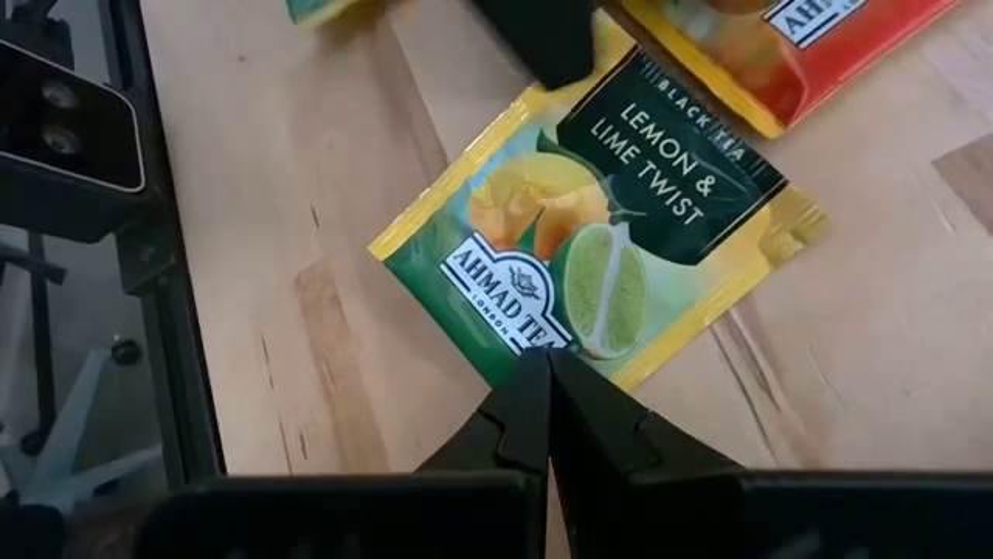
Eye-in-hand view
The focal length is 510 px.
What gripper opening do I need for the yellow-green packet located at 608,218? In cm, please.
7.6 cm
